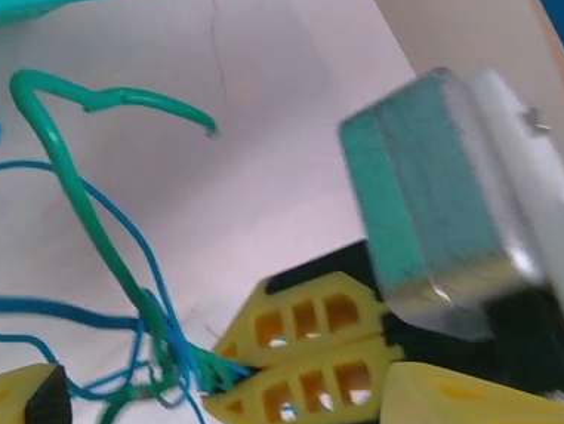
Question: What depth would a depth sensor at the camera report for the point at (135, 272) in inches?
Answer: About 11.1 inches from the camera.

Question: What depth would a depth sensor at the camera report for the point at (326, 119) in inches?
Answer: About 18.3 inches from the camera.

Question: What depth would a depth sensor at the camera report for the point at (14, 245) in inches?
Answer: About 9.3 inches from the camera.

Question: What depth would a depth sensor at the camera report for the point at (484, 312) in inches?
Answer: About 4.1 inches from the camera.

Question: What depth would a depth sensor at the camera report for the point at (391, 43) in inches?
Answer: About 24.3 inches from the camera.

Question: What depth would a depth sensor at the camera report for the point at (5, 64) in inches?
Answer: About 10.1 inches from the camera.

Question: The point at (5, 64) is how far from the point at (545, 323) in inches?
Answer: About 9.8 inches apart.

